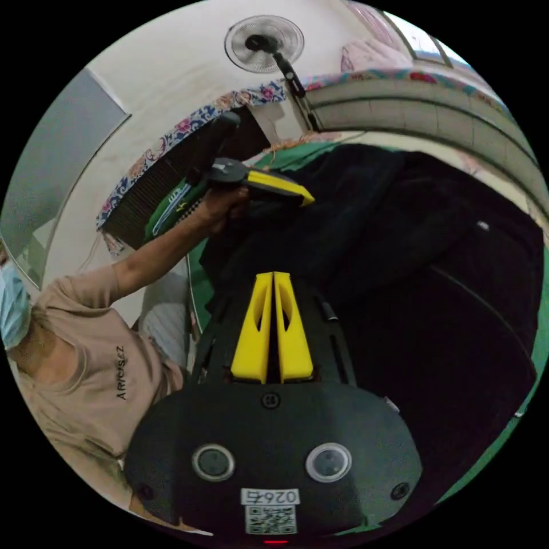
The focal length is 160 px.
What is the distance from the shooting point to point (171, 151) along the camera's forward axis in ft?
3.042

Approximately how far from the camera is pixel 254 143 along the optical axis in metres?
1.195

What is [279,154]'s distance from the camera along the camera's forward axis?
89.5 cm

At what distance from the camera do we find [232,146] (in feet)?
3.724

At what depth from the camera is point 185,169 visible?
1094mm
